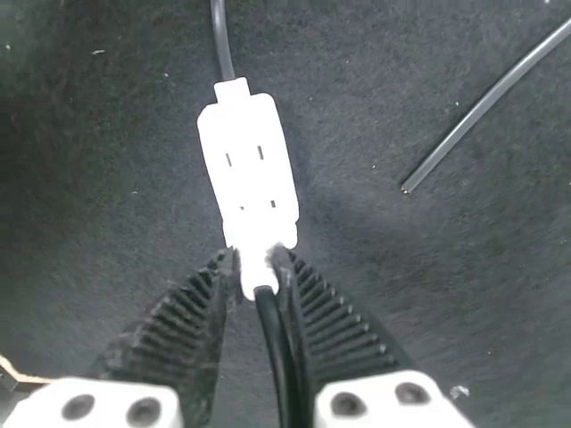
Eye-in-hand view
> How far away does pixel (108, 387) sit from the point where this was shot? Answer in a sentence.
From the look of it, pixel (108, 387) is 7.6 cm from the camera.
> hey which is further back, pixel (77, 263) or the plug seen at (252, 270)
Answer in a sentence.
Between the plug seen at (252, 270) and pixel (77, 263), the one that lies farther from the camera is pixel (77, 263).
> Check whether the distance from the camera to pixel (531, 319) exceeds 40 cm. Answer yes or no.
No
